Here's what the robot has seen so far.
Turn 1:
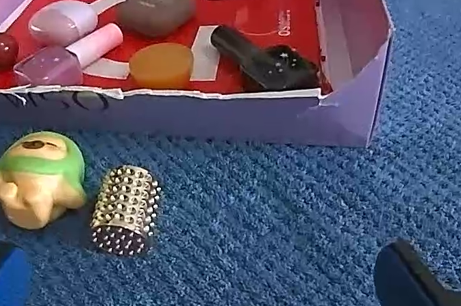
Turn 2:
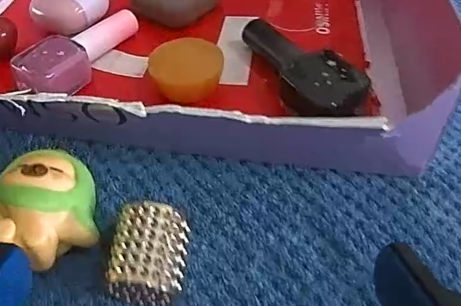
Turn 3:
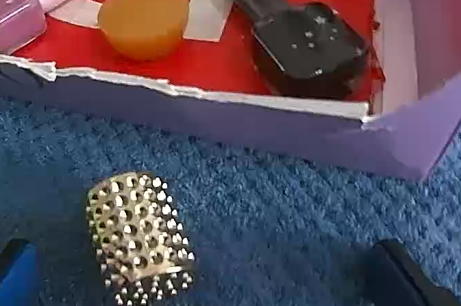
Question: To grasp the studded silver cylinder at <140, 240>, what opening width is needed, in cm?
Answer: 2.5 cm

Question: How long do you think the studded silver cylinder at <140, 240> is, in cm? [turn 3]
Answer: 3.6 cm

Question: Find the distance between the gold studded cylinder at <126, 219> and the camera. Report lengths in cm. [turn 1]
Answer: 15.6 cm

